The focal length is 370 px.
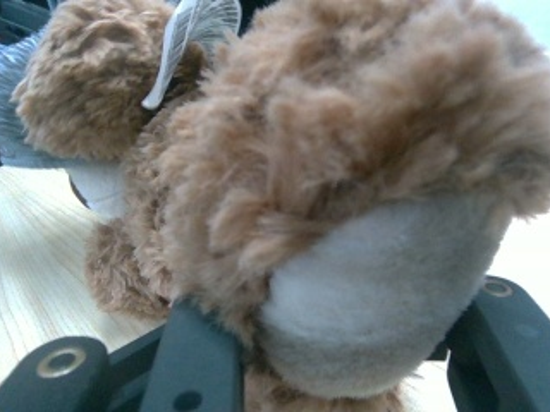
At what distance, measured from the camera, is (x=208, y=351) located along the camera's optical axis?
0.061 m

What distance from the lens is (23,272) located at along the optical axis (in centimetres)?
29.2

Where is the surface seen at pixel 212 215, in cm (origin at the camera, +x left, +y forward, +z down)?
(1.0, 6.3, 0.2)

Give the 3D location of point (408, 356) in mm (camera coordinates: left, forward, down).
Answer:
(-24, 66, 27)

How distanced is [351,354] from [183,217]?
0.126ft

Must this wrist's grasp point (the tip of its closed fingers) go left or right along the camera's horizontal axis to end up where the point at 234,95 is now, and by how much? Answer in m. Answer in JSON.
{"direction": "left", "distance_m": 0.022}

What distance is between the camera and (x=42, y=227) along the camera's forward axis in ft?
1.128

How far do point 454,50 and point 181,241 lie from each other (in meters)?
0.053

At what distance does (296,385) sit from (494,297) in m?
0.042

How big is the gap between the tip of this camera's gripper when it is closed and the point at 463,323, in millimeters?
50

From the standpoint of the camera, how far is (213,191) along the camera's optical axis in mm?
63

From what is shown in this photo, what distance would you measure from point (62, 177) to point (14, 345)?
24.1 cm

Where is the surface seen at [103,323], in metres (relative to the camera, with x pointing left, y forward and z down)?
(0.100, 0.224, 0.069)

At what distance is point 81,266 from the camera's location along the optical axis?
27.6 cm

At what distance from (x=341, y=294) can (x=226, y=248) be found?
0.066 ft

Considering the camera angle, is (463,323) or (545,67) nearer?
(545,67)

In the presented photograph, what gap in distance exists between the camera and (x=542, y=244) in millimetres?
183

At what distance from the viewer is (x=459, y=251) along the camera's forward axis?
0.056m

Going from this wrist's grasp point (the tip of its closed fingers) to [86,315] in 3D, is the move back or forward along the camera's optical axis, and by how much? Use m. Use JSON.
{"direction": "forward", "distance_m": 0.123}

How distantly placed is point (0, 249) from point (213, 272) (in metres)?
0.346

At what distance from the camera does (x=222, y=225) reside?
61 millimetres

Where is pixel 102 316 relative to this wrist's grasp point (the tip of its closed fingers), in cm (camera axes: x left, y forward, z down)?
(11.9, 11.8, 6.0)

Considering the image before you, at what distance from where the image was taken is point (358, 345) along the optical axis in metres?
0.064
